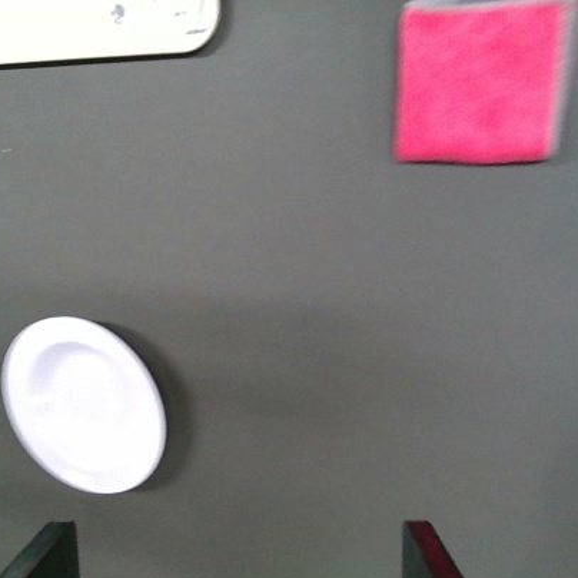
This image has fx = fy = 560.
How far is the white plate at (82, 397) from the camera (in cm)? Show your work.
Actual size ≈ 21.9 cm
Opposite edges: (41, 321), (126, 490)
Size in pixels = √((126 − 41)² + (490 − 321)²) = 189 px
Depth = focal length × actual size / size in pixels = 560 × 21.9 / 189 = 64.9 cm
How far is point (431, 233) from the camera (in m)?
0.48
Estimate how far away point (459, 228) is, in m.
0.47
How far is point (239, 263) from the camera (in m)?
0.55
